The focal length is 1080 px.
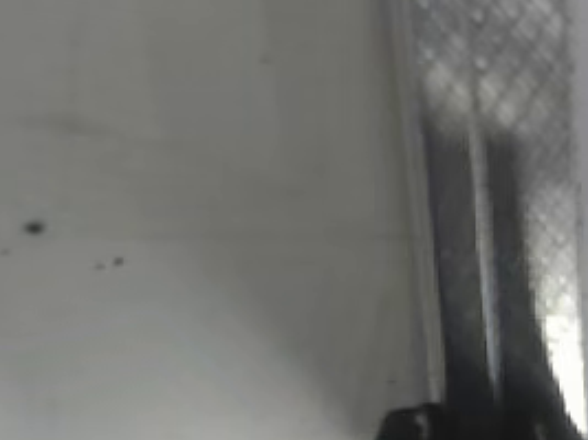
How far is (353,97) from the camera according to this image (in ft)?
0.354

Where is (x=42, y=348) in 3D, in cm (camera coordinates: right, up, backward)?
(-2.8, -1.4, -12.7)

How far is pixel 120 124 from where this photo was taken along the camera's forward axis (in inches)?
4.37

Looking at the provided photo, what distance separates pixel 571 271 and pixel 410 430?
0.077 feet

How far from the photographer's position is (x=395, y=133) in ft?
0.357

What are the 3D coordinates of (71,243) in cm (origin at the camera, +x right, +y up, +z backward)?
(-2.4, -0.2, -12.3)

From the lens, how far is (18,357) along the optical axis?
12.8cm

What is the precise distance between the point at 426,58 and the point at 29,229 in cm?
4.8

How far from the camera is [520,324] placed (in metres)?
0.111

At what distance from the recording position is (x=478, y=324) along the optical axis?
11.1 centimetres

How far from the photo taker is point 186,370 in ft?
0.422

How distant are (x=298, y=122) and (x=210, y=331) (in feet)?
0.099

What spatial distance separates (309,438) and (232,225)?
29mm

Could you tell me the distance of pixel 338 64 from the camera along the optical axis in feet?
0.350

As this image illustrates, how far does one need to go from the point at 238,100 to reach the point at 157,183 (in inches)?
0.66

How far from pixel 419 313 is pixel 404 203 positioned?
1.6 centimetres

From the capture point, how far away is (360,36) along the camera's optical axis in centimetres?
10.6

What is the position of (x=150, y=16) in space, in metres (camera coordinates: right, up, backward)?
(-0.013, 0.019, -0.105)
